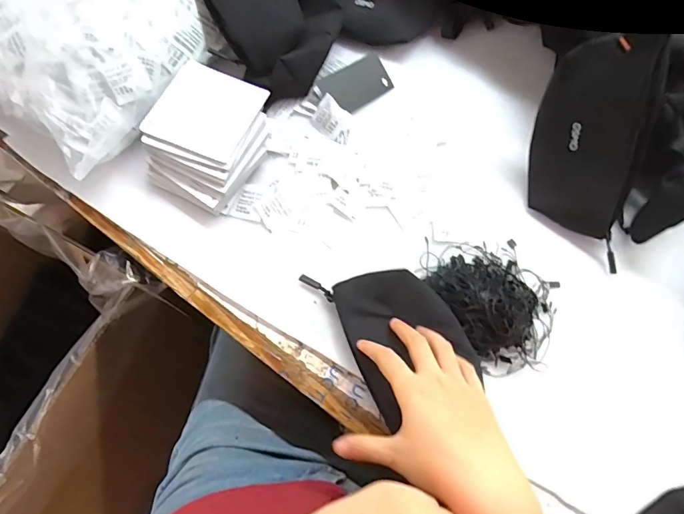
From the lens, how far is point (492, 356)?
41.6 centimetres

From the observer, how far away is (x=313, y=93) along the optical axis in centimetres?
52.7

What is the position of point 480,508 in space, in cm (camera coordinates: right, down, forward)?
(8.1, 14.7, 25.0)

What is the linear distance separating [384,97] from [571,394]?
15.17 inches

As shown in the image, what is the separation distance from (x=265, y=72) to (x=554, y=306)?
0.417m

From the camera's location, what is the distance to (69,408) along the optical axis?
0.595m

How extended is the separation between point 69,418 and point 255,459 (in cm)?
33.6

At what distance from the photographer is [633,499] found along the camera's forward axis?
1.230 ft

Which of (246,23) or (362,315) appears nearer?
(362,315)

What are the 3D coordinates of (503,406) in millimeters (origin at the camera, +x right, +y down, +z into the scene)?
(151, 140, 403)

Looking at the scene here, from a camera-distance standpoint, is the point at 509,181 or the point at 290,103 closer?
the point at 509,181

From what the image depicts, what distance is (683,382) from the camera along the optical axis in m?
0.411

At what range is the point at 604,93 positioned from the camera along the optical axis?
0.405m

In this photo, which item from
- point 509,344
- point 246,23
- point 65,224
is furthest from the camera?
point 65,224

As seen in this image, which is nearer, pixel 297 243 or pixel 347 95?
pixel 297 243

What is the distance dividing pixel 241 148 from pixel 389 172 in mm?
165

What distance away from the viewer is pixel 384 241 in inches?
18.39

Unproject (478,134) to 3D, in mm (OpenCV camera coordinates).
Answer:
(163, -146, 513)

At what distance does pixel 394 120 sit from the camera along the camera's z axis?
0.516 m

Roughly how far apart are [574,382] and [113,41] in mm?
594

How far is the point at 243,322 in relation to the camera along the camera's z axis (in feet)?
1.455

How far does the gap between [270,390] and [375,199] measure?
0.809 ft

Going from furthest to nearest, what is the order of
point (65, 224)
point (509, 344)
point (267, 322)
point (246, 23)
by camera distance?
1. point (65, 224)
2. point (246, 23)
3. point (267, 322)
4. point (509, 344)
